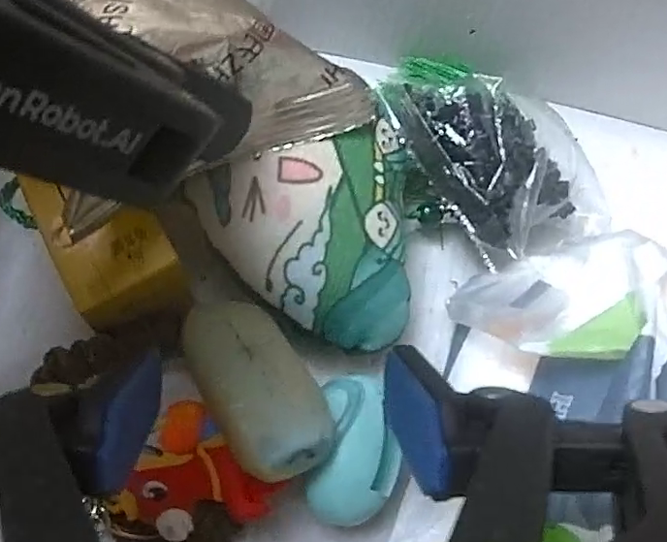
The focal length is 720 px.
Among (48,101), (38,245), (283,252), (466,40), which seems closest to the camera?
(48,101)

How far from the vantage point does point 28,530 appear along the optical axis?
6.2 cm

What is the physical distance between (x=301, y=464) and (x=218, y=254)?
2.67 inches

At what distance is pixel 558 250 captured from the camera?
0.200 metres

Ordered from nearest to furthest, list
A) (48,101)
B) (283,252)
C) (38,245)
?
(48,101) → (283,252) → (38,245)

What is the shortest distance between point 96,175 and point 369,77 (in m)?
0.179

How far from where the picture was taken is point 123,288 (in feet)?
0.609

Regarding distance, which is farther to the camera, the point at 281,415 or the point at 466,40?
the point at 466,40

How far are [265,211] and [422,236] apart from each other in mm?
62

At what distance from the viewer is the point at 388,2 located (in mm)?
234

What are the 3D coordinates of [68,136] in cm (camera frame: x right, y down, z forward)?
(-3.4, -1.7, 8.8)

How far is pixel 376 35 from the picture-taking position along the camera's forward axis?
9.77 inches

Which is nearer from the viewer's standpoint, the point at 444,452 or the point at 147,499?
the point at 444,452

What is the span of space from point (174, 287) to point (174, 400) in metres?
0.033

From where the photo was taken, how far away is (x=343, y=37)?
0.827 ft

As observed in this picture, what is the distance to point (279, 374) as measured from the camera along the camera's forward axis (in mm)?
171

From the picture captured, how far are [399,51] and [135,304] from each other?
134mm

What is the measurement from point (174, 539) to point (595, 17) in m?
0.202

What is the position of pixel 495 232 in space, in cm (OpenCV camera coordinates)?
(4.6, -1.0, 20.1)

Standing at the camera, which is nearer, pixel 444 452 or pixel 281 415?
pixel 444 452

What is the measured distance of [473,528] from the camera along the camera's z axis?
0.068 m

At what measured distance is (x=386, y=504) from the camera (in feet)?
0.610

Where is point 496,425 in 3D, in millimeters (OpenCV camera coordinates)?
(21, 20, 92)
